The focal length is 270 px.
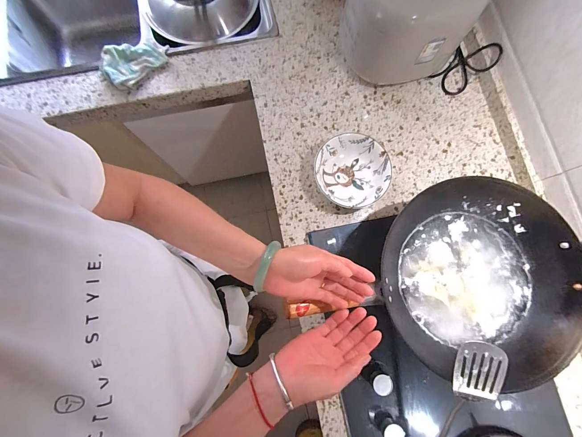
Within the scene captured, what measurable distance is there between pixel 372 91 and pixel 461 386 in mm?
654

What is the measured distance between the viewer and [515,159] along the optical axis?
0.652 m

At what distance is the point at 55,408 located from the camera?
17.3 centimetres

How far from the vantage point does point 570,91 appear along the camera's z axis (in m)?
0.527

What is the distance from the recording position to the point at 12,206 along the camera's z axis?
17.7 centimetres

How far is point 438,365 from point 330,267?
0.278 meters

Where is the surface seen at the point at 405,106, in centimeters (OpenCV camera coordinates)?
(29.0, -28.4, 69.5)

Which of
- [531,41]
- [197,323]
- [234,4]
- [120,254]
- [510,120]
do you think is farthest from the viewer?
[234,4]

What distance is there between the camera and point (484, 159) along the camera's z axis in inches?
26.47

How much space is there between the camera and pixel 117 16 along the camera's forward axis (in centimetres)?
89.2

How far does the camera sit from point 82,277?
200mm

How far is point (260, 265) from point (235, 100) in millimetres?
598

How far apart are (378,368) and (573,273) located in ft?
1.282

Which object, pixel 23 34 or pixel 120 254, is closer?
pixel 120 254

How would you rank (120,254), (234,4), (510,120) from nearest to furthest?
(120,254) → (510,120) → (234,4)

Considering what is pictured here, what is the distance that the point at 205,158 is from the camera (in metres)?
1.034

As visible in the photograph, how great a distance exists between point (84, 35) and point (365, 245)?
1123 mm

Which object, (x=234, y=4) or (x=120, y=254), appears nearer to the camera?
(x=120, y=254)

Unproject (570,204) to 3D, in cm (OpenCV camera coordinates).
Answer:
(58.1, -3.0, 56.9)

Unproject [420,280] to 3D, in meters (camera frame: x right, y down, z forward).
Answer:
(0.245, 0.117, 0.519)

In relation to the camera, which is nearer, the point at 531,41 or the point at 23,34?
the point at 531,41

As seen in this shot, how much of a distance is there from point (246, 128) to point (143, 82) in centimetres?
32.2

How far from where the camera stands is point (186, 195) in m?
0.367
